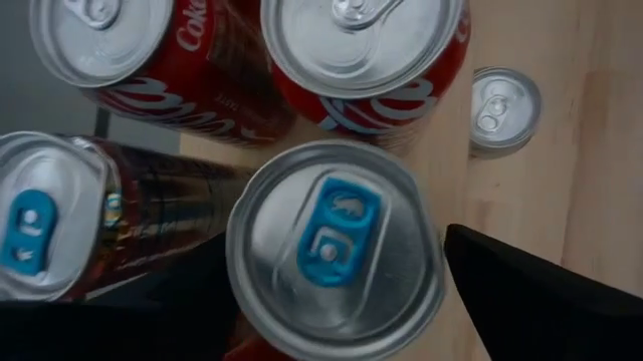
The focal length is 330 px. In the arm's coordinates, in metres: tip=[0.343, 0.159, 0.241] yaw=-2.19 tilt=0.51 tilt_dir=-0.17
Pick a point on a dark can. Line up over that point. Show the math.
Dark can: pixel (60, 217)
Where the gripper would land: (353, 239)
Error right in the image: about -0.073 m
Error up in the image: about 0.007 m
Image right, in the arm's axes = (cos(yaw), sin(yaw)) = (cos(-2.19), sin(-2.19)) = (-0.580, -0.814)
Image up, in the arm's axes = (-sin(yaw), cos(yaw)) = (0.814, -0.580)
Move = error right * image right + error up * image up = -0.073 * (-0.580, -0.814) + 0.007 * (0.814, -0.580) = (0.048, 0.055) m
Target = tip + move = (0.343, 0.159) + (0.048, 0.055) = (0.391, 0.214) m
Length of the move = sqrt(0.048^2 + 0.055^2) = 0.073 m
Lined up to begin with (within 0.02 m)? 0.073 >= 0.02, so no
